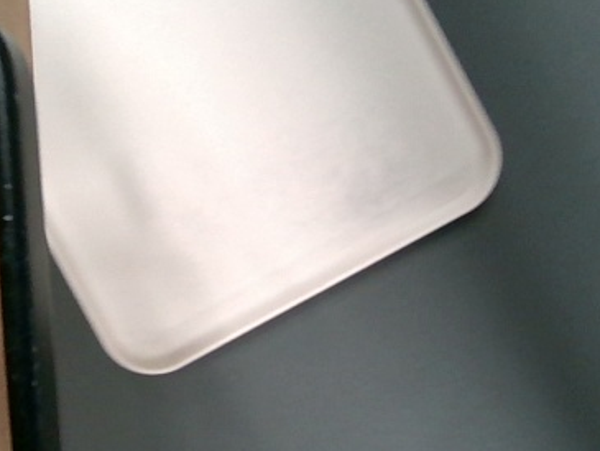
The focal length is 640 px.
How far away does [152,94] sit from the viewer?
0.397 metres

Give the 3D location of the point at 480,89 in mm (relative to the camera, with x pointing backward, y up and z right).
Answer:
(-405, 82, 110)

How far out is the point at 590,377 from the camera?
0.400m

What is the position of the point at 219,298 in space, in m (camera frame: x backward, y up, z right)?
(-0.394, -0.046, -0.051)

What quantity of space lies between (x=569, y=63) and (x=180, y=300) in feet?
0.920

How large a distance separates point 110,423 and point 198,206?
0.150 metres

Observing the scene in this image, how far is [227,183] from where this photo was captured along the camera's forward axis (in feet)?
1.300

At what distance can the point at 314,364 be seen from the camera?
1.300 feet

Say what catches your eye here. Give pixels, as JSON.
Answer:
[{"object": "long black wire handle", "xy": [15, 298]}]

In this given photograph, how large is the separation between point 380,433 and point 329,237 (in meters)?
0.128

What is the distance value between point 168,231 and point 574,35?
0.276 meters

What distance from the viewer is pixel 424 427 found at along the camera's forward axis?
0.397 meters

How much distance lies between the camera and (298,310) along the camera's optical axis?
1.302 feet

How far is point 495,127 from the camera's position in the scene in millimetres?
404

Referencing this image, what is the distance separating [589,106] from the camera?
1.332ft
